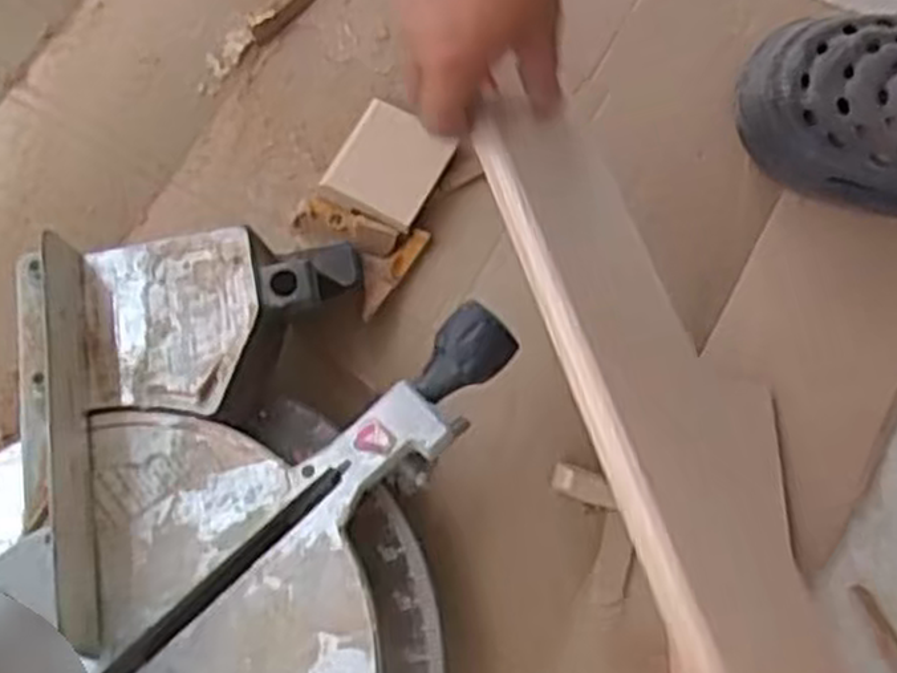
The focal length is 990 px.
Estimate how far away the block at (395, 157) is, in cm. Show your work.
Endpoints: (412, 114), (355, 209)
Physical size ~ 7.1 cm
Size in pixels = sqrt((412 - 355)**2 + (209 - 114)**2) = 111 px
Distance from the camera = focal length * physical size / size in pixels = 990 * 7.1 / 111 = 63.3 cm
